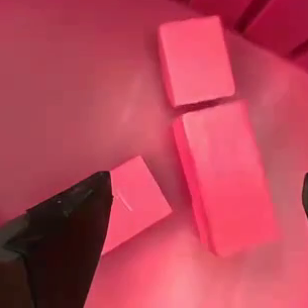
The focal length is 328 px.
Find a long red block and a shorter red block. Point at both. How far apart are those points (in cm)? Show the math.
Long red block: pixel (225, 179), depth ≈ 14.8 cm
Shorter red block: pixel (196, 58), depth ≈ 15.4 cm
Difference across the image ≈ 5.7 cm
Depth difference = 15.4 − 14.8 = 0.6 cm
Distance = √(difference across the image² + depth difference²) = √(5.7² + 0.6²) = 5.7 cm
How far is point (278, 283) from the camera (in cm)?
17.4
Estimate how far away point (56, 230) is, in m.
0.07
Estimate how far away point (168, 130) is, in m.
0.17
